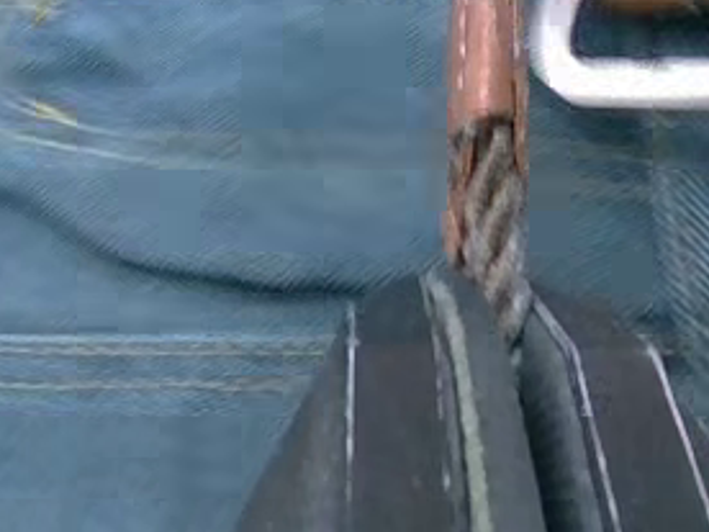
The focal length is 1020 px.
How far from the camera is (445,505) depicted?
0.061 m

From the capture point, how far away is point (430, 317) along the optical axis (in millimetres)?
77

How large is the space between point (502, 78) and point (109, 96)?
78 millimetres

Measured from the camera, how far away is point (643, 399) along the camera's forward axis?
70 millimetres

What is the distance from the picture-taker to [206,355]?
0.407ft

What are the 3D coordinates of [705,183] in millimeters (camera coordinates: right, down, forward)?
(39, -9, 112)

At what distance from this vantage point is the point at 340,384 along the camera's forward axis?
0.236ft

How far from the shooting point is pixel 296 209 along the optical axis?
0.426 ft

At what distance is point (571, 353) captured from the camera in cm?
7.3

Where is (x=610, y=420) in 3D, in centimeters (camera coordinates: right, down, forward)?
(1.7, 1.0, 6.7)

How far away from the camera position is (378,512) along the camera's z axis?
0.061m

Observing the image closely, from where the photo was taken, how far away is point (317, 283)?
0.405 feet

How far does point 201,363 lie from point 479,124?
0.167 ft

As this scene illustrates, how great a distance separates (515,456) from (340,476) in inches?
0.45

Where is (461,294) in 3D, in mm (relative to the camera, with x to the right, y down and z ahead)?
(8, 2, 80)
